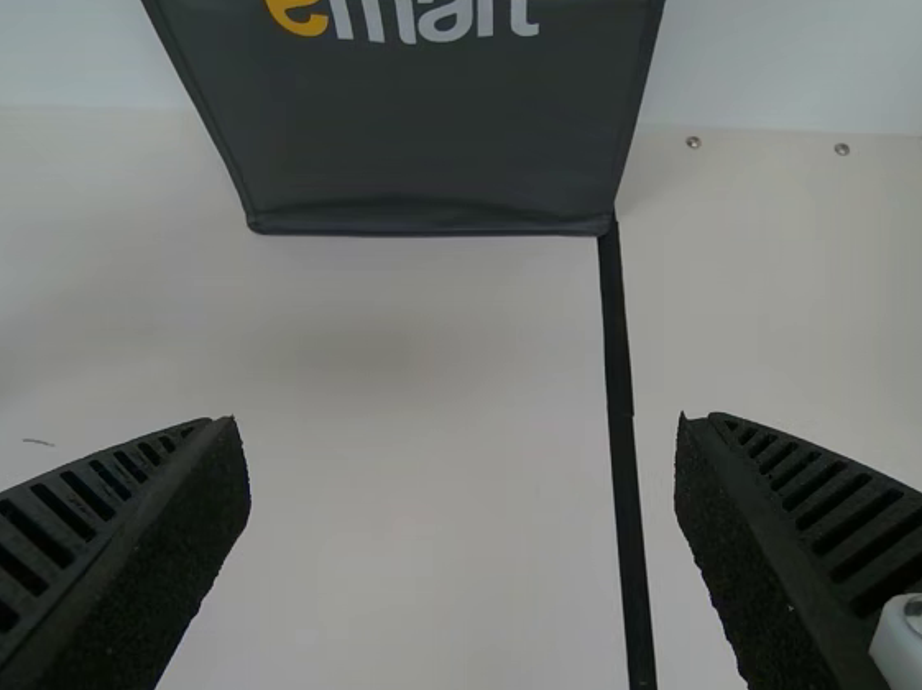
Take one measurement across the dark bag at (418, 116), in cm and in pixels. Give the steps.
True size ≈ 28.9 cm
Endpoints: (202, 116), (635, 116)
Size in pixels = 635 − 202 = 433 px
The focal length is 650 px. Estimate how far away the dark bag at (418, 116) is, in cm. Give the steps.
Depth = focal length × true size / size in pixels = 650 × 28.9 / 433 = 43.4 cm
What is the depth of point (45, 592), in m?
0.071
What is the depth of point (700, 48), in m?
0.528
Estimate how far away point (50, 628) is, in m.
0.067
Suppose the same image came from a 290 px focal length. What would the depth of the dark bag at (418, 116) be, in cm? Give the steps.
Depth = focal length × true size / size in pixels = 290 × 28.9 / 433 = 19.4 cm
